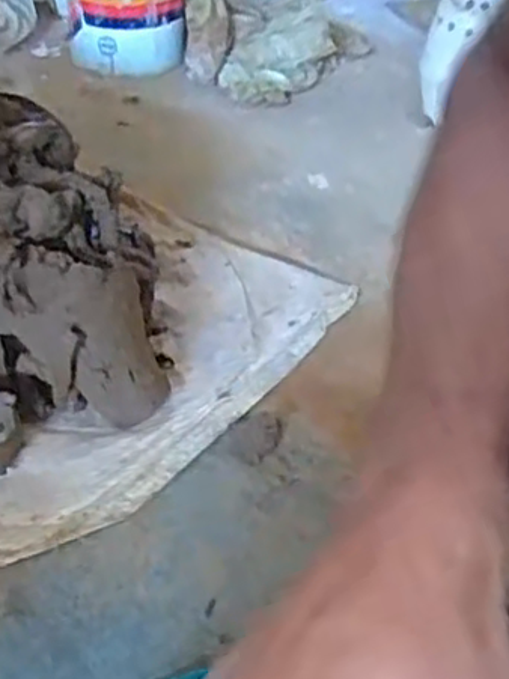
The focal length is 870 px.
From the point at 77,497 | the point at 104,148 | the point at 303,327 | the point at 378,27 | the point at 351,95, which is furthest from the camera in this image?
the point at 378,27

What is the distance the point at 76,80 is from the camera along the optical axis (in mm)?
1248

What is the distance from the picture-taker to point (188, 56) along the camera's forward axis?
1.266 m

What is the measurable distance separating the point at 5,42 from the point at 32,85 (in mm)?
117

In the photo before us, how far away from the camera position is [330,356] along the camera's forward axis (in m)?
0.792

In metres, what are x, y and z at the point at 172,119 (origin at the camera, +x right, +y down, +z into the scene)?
(-0.111, -0.291, 1.192)

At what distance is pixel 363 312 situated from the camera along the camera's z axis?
2.814 ft

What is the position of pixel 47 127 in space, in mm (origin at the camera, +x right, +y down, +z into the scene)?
(-182, -185, 775)

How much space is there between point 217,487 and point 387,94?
73.7 cm

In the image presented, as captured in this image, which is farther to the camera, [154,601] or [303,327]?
[303,327]

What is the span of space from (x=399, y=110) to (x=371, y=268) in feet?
1.201

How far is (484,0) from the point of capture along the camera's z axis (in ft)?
3.845

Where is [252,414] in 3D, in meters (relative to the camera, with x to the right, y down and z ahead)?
(-0.002, 0.064, 0.735)

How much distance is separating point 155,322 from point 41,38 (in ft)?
2.412

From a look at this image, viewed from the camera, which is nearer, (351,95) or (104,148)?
(104,148)

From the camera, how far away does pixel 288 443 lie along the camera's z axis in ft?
2.318

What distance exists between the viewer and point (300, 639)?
0.761 feet

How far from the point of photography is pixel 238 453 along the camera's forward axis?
69.8cm

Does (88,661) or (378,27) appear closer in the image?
(88,661)

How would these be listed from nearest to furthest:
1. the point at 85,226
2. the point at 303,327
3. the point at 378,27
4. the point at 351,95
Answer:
1. the point at 85,226
2. the point at 303,327
3. the point at 351,95
4. the point at 378,27

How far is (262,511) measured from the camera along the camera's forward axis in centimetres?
65.0

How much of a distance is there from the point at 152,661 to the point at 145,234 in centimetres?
49.6

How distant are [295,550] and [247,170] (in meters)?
0.572
